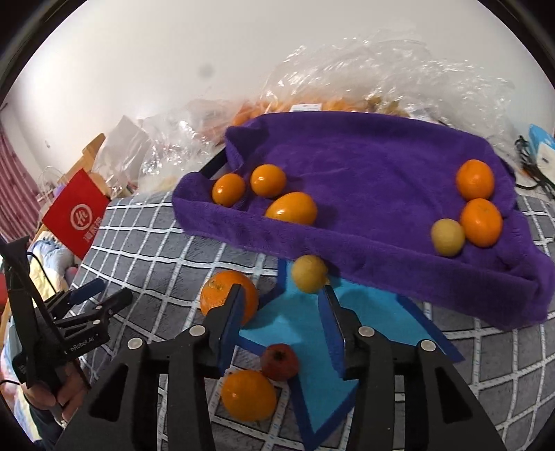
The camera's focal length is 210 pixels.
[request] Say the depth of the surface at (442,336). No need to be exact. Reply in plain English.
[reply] The surface at (442,336) lies at roughly 10 centimeters from the camera.
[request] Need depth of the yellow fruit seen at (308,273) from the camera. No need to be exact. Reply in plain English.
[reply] The z-distance from the camera to the yellow fruit seen at (308,273) is 13 centimeters.
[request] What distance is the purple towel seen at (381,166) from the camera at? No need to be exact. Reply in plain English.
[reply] From the lens, the purple towel seen at (381,166) is about 20 centimeters away.
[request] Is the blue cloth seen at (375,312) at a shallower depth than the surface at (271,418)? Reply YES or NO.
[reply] NO
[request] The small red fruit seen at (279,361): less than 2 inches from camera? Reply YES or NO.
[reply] NO
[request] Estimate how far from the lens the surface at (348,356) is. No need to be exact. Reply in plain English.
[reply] In camera coordinates, the surface at (348,356) has a depth of 7 centimeters.
